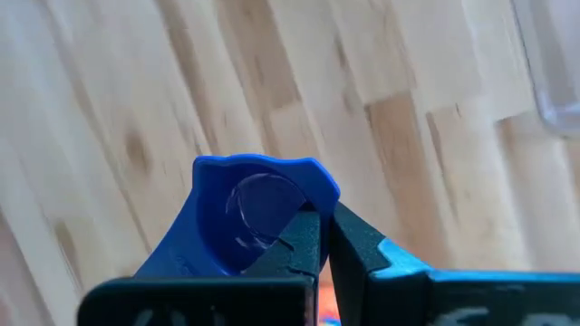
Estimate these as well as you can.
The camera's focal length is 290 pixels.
The depth at pixel 443,26 is 220 mm.
The depth at pixel 340,238 is 79 mm.
The depth at pixel 64,276 is 289 mm.
